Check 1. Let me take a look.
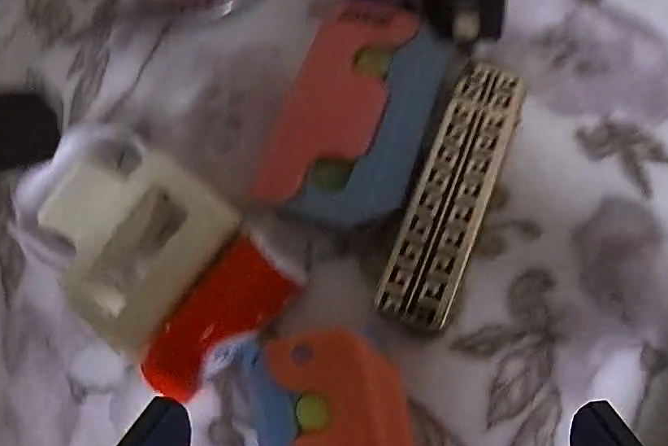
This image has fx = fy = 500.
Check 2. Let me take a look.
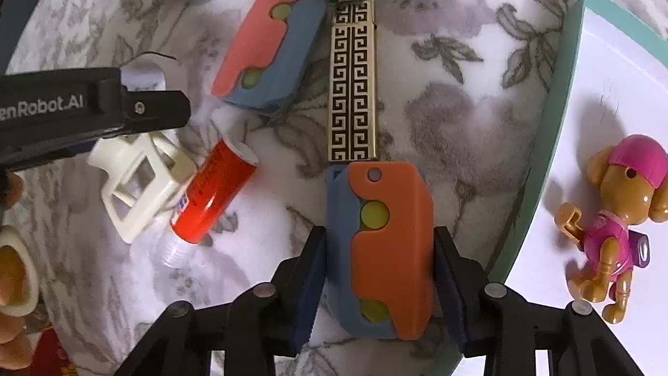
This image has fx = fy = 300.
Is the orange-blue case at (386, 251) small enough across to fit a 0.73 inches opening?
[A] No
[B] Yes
A
